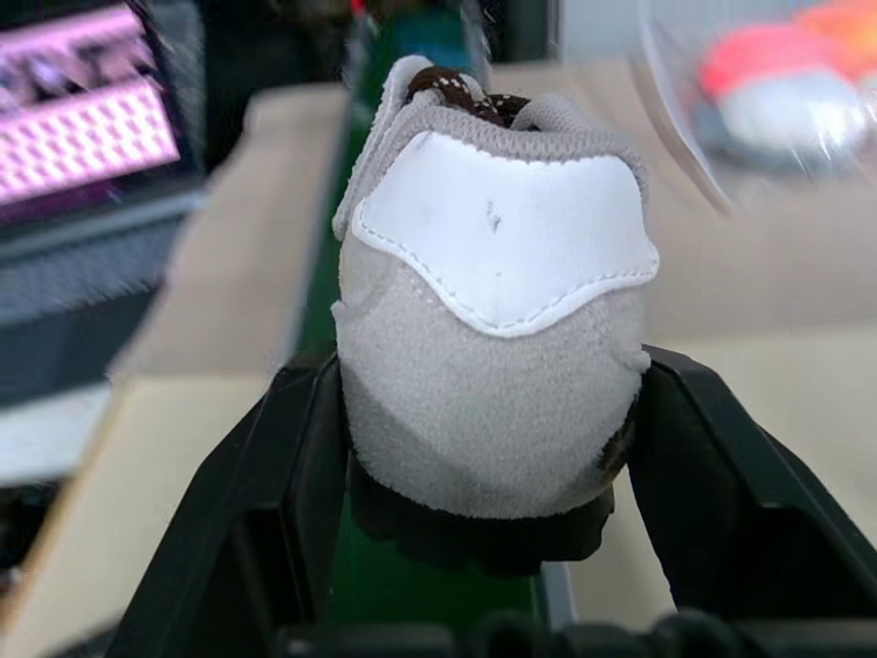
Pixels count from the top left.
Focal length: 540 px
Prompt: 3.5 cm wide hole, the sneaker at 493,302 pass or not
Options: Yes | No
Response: No

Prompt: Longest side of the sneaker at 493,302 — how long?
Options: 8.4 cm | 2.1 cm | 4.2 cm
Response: 8.4 cm

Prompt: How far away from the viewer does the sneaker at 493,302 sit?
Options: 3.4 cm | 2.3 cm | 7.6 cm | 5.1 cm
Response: 7.6 cm

